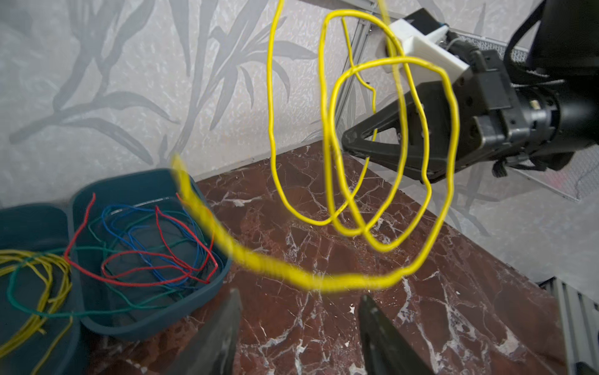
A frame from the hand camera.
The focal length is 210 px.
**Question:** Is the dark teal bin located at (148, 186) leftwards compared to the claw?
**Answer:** Yes.

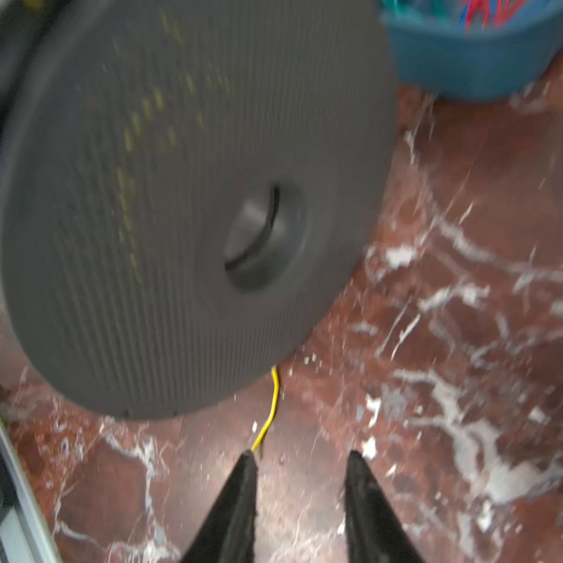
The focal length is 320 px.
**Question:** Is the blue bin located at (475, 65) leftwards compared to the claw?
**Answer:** No.

